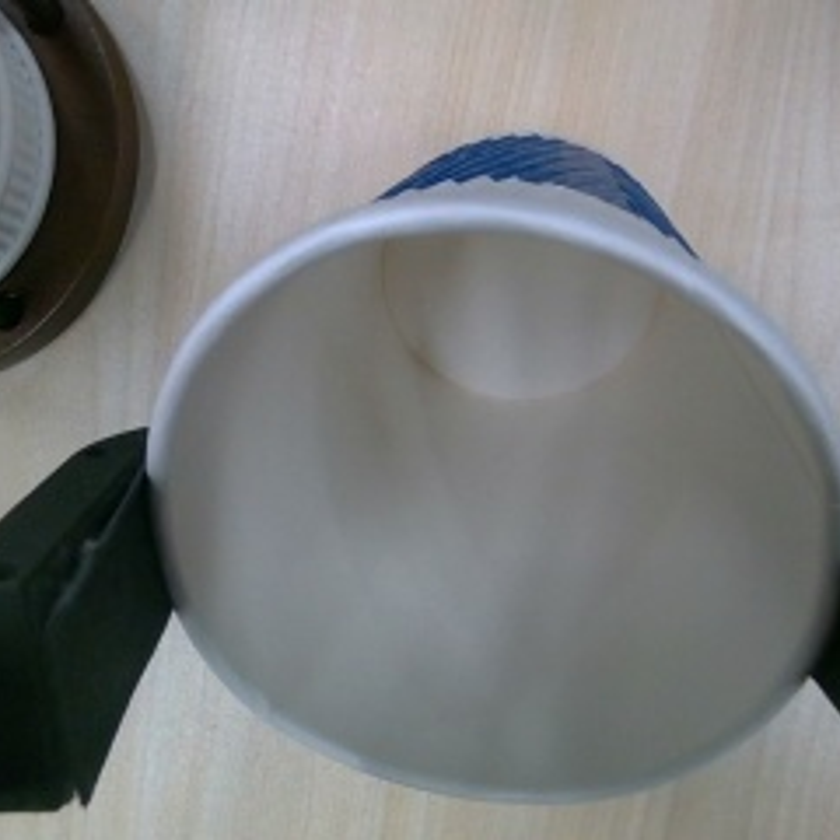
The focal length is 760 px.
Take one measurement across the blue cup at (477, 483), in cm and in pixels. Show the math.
Physical size ≈ 7.3 cm
Edges: (185, 337), (817, 653)
Apparent size = √((817 - 185)² + (653 - 337)²) = 707 px
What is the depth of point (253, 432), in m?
0.096
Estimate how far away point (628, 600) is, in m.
0.098
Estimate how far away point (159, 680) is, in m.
0.182
